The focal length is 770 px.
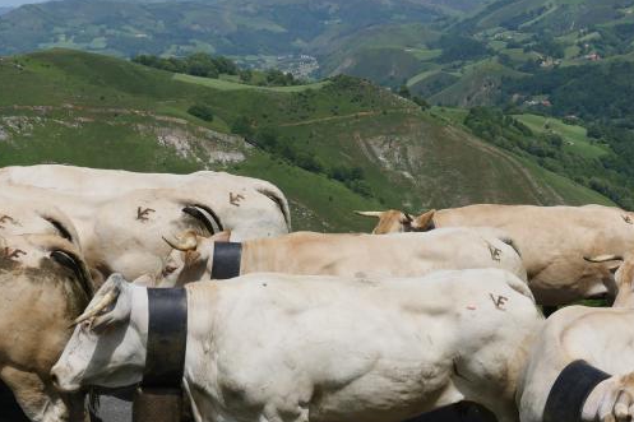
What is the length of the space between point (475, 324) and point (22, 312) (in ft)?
18.7

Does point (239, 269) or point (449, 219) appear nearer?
point (239, 269)

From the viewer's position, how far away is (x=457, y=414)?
13.3 m

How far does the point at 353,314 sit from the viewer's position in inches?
369

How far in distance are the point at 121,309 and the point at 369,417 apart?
10.7 feet

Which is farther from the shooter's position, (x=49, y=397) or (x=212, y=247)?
(x=212, y=247)

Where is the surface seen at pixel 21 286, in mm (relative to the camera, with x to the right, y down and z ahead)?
(-3689, 970, 10092)

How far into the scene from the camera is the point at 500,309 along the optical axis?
9418 millimetres

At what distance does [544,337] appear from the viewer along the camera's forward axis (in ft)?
29.0

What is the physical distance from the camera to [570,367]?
7.86 metres

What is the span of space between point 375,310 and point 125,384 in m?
3.23

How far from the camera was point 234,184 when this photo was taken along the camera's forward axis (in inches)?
715

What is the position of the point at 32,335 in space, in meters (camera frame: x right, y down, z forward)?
(-3.57, 1.60, 10.10)

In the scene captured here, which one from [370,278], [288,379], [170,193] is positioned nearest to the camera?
[288,379]

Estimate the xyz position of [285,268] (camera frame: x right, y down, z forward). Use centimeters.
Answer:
(-50, 97, 1282)

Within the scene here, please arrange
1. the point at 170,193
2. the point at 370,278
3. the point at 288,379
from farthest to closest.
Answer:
the point at 170,193, the point at 370,278, the point at 288,379

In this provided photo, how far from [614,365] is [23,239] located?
7.56m

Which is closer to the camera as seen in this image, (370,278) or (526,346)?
(526,346)

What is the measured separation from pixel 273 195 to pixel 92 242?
461 cm

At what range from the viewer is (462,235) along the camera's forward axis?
13480mm

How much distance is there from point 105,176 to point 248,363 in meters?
12.0

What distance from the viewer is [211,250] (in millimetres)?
13042

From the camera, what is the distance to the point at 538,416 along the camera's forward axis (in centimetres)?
816
